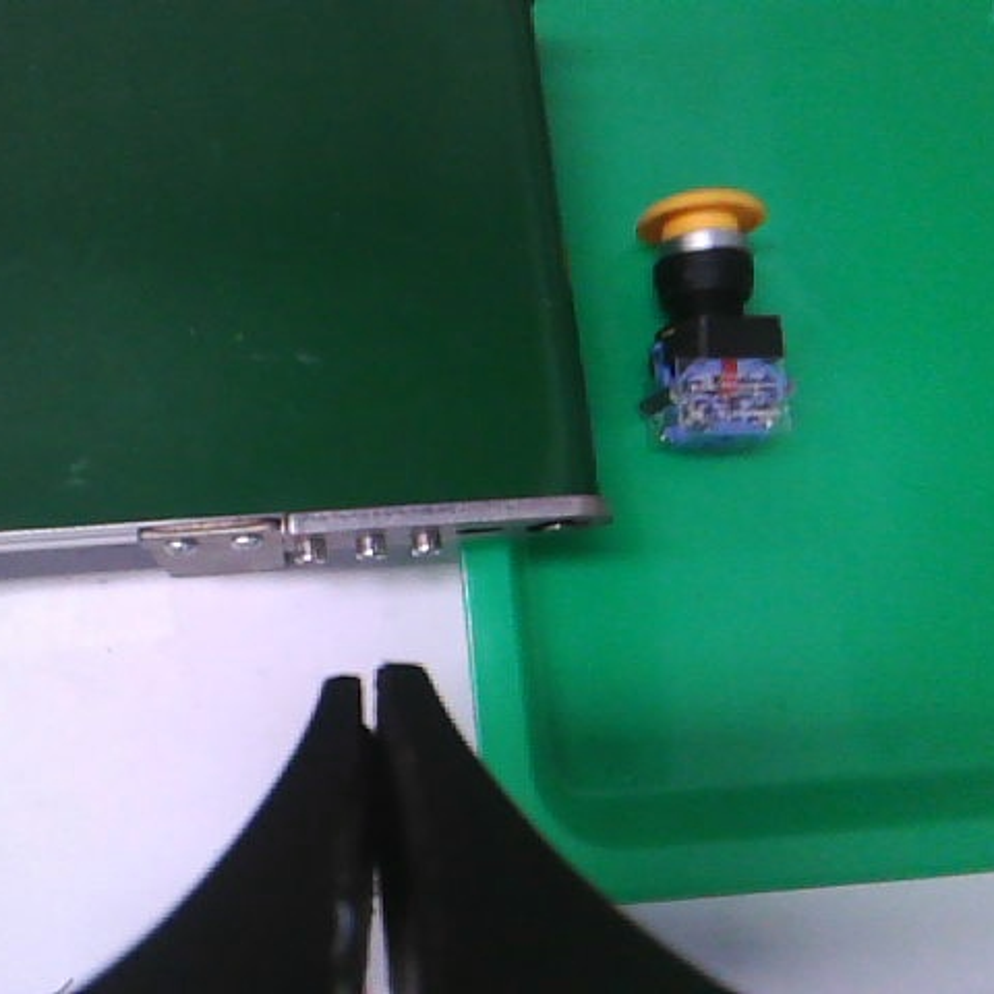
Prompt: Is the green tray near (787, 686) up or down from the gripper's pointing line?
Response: Move down.

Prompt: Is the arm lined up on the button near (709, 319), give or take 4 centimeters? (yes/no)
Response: no

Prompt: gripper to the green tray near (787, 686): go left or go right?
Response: Should be right.

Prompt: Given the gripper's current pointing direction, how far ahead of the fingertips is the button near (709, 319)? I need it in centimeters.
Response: The button near (709, 319): 20.0 centimeters.

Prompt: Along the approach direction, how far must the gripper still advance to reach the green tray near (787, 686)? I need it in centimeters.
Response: Approx. 16.8 centimeters.

